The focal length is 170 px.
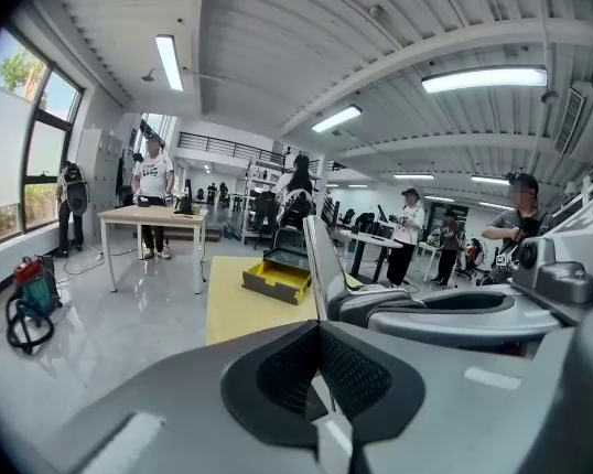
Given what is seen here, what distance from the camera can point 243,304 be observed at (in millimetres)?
1382

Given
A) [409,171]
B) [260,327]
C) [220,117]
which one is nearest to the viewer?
[260,327]

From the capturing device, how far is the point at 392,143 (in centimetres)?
940.5

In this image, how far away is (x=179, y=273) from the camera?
5747 mm

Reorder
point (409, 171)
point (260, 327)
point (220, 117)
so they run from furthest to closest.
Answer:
point (409, 171) → point (220, 117) → point (260, 327)

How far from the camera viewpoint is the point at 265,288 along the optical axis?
59.36 inches

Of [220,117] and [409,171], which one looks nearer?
[220,117]

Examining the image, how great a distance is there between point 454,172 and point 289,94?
45.591 ft

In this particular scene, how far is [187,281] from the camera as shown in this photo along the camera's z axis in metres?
5.44

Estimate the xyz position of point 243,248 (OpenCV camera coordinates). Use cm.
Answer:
(-299.4, 62.9, 923.2)

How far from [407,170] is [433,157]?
3.82 metres

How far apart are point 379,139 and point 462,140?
5.41m

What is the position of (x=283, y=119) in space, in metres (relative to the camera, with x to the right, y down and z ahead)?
(-1.023, -7.657, 9.755)

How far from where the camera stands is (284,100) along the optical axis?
7.68m

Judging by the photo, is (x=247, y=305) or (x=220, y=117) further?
(x=220, y=117)

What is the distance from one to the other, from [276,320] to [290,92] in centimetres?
962.0

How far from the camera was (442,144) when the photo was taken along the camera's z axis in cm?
672.8

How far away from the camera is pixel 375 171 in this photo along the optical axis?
47.811 feet

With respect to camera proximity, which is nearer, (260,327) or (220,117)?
(260,327)

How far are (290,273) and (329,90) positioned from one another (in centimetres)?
855.1

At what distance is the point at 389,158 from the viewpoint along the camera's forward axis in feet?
38.53

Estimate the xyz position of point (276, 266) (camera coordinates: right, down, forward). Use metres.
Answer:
(-0.255, 0.358, 2.039)

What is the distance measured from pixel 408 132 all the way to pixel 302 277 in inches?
441.15
